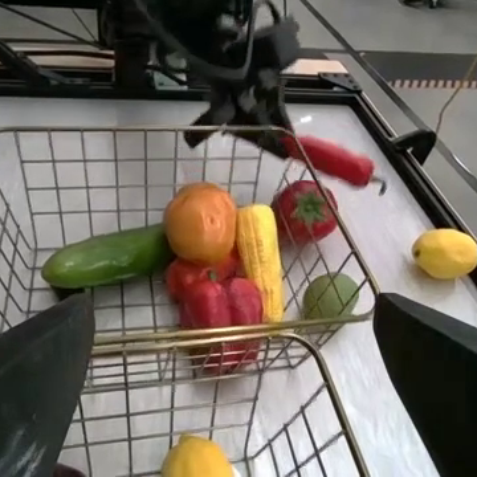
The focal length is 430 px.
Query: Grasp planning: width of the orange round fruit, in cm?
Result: 6.1cm
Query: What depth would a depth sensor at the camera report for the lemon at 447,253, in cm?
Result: 43.9cm
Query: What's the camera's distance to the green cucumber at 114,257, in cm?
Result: 38.8cm
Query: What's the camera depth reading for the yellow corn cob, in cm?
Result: 39.1cm
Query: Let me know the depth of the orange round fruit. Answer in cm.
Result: 35.9cm
